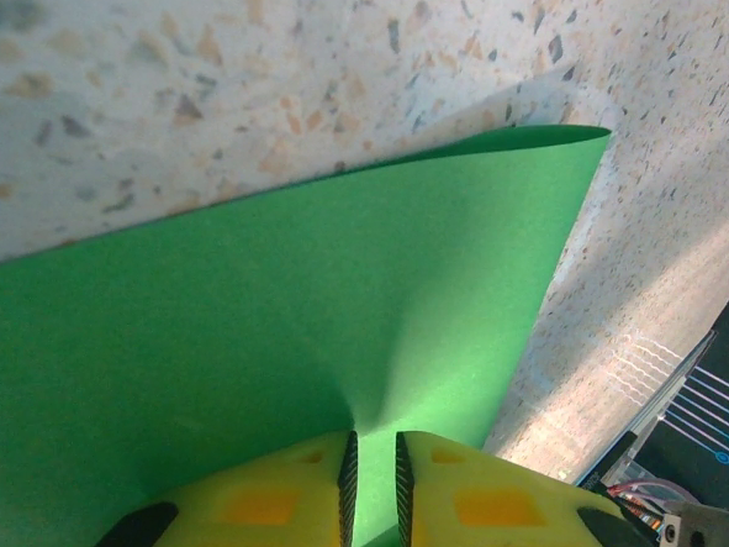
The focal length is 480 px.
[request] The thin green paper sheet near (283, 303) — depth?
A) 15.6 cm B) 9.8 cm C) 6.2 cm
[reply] C
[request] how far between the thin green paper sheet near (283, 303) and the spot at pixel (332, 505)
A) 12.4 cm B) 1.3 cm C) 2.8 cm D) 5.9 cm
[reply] C
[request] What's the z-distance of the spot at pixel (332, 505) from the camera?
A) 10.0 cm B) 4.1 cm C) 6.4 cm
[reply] C
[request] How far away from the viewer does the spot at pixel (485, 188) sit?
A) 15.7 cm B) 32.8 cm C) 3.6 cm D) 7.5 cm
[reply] D
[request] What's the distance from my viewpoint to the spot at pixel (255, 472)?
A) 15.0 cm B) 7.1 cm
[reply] B
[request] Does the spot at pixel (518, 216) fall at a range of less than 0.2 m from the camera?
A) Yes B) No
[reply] A
